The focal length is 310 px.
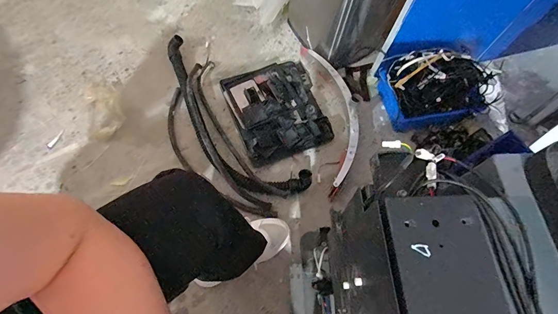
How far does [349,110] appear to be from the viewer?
0.959 metres

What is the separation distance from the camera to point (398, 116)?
3.169 feet

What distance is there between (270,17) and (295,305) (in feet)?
3.013

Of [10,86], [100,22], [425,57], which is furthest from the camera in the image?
[100,22]

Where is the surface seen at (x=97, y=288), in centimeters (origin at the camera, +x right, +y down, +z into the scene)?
(-16.9, 12.2, 28.3)

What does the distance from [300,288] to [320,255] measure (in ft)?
0.389

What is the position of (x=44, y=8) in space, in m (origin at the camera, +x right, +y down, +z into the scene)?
(-0.890, -0.563, 1.159)

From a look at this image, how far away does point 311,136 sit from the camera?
0.923 metres

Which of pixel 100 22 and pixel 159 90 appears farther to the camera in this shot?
pixel 100 22

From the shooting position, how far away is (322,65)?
3.456 ft

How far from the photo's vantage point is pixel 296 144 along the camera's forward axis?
925mm

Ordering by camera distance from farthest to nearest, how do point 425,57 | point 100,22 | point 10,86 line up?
1. point 100,22
2. point 10,86
3. point 425,57

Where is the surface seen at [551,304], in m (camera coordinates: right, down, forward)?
(0.223, 0.121, 0.250)

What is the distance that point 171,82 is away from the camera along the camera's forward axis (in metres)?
1.032

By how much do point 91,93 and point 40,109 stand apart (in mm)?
155

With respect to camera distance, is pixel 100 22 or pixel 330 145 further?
pixel 100 22

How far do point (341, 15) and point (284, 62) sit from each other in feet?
0.847

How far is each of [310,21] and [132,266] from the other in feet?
3.504

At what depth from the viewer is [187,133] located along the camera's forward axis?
968 millimetres

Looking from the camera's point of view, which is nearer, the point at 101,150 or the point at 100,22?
the point at 101,150

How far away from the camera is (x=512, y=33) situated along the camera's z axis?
1.025 m

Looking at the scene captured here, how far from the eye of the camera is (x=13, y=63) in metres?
1.029

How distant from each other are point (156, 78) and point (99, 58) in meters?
0.239
